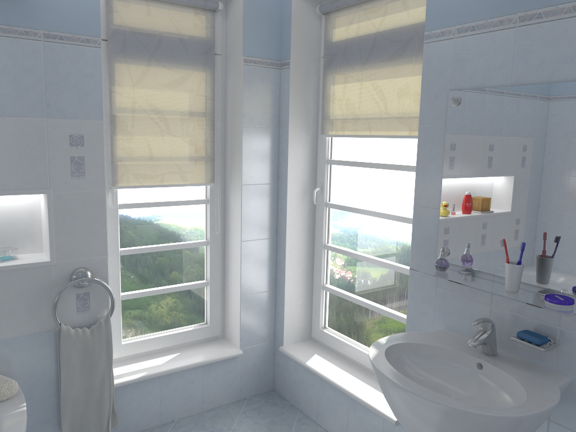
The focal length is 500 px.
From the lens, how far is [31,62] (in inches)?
86.2

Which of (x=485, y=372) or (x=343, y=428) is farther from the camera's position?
(x=343, y=428)

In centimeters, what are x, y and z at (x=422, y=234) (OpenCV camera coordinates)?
(57, 8, 212)

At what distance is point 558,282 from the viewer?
1.66 m

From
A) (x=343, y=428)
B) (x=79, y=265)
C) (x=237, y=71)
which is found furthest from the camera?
(x=237, y=71)

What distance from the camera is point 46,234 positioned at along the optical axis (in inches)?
93.8

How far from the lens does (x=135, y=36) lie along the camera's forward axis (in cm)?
259

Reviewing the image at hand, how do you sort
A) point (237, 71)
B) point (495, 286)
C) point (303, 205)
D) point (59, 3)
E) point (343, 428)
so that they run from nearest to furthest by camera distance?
point (495, 286) < point (59, 3) < point (343, 428) < point (237, 71) < point (303, 205)

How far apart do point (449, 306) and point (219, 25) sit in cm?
194

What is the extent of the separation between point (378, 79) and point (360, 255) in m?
0.94

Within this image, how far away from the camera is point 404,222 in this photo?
2.47 metres

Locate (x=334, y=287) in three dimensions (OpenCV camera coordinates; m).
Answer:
(0.28, 0.42, 2.97)

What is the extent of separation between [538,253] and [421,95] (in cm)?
80

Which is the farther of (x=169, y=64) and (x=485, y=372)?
(x=169, y=64)

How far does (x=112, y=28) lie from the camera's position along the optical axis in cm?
252

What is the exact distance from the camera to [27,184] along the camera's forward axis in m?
2.25

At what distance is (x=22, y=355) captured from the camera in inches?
91.9

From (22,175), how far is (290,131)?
1410 millimetres

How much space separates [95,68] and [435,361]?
77.7 inches

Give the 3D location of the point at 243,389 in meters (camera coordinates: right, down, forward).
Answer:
(-0.28, 1.07, 3.08)

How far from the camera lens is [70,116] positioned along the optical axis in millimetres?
2310

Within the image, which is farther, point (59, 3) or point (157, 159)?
point (157, 159)

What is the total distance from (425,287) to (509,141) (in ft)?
2.30
